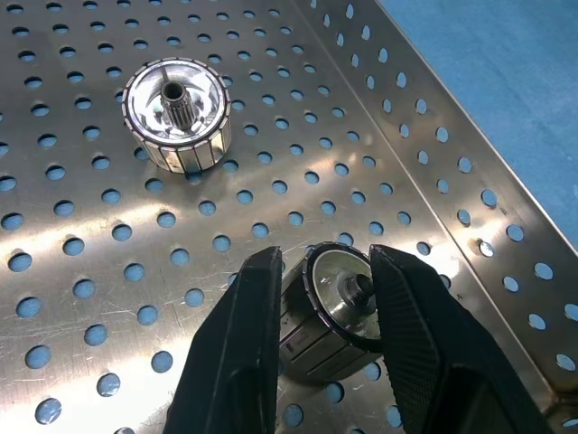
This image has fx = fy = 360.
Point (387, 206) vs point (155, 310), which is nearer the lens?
point (155, 310)
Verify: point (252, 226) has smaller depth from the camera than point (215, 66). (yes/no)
yes
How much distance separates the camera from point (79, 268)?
13.5 cm
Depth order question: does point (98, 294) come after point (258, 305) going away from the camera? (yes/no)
yes
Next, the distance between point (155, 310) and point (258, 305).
7.7 cm
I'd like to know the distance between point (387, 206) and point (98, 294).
13.0 cm
